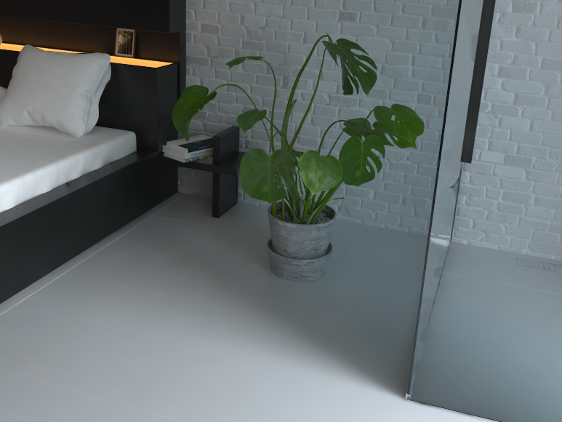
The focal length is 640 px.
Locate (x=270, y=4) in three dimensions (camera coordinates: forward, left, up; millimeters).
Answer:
(3243, 56, 1054)

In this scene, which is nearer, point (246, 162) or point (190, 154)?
point (246, 162)

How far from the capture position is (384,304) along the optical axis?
2.68 m

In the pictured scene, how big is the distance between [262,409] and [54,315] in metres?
0.95

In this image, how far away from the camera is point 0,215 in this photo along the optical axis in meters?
2.51

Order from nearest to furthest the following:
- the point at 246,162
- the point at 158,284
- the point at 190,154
the point at 246,162, the point at 158,284, the point at 190,154

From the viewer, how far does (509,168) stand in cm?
174

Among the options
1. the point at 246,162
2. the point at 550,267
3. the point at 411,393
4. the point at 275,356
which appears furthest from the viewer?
the point at 246,162

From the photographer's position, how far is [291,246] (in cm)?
277

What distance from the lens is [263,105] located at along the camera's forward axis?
3.44 metres

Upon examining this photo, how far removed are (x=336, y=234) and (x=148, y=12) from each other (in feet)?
4.92

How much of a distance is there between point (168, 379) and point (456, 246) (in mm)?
1034

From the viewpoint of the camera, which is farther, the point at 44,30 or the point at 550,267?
the point at 44,30

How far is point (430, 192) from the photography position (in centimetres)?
329

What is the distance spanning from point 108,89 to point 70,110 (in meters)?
0.30

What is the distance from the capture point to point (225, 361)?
2263 millimetres

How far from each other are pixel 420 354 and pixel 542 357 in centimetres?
36

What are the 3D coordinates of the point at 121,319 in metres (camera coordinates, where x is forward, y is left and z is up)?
(2.49, 0.60, -0.41)

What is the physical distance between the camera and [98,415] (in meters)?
1.99

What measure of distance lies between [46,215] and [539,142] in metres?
1.91

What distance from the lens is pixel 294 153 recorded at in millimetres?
3108

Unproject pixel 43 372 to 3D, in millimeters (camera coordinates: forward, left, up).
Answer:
(2169, 774, -528)
